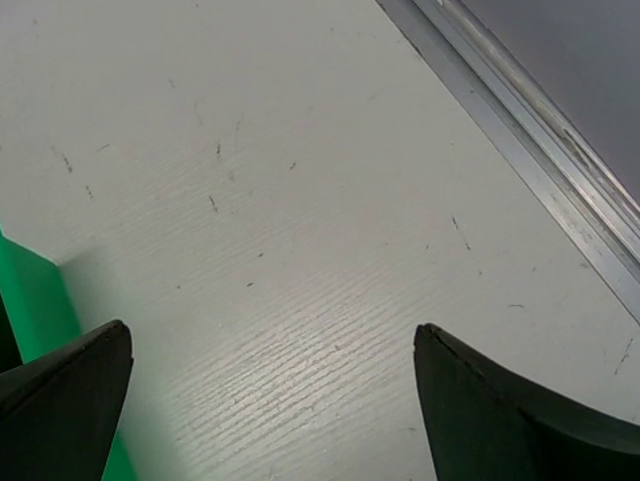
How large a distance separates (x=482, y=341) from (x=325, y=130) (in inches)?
7.26

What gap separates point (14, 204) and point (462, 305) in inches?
13.74

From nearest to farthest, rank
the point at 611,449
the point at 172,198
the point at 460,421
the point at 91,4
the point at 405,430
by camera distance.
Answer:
the point at 611,449 → the point at 460,421 → the point at 405,430 → the point at 172,198 → the point at 91,4

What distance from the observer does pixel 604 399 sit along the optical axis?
11.80 inches

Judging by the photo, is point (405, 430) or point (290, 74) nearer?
point (405, 430)

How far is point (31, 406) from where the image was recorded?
88 mm

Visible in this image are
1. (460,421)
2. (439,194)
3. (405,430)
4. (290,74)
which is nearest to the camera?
(460,421)

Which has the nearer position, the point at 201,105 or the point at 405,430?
the point at 405,430

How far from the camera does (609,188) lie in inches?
14.37

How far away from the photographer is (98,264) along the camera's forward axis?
1.243ft

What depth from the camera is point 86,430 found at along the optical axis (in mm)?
112

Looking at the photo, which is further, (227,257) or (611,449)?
(227,257)

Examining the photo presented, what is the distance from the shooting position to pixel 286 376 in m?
0.330

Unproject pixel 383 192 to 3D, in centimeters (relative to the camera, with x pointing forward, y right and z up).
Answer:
(36.6, 4.3, 3.2)

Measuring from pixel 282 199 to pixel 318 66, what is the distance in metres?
0.114

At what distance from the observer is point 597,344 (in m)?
0.311

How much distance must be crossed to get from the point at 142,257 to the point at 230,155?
3.91 inches

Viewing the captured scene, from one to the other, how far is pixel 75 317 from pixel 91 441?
0.901 ft

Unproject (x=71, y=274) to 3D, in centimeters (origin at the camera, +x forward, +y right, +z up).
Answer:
(37.9, -18.4, -2.5)

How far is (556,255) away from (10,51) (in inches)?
19.02

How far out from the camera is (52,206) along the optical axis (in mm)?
403

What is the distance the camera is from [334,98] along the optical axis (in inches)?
15.76

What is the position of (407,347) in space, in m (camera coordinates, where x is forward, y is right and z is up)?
(0.326, 0.054, -0.066)
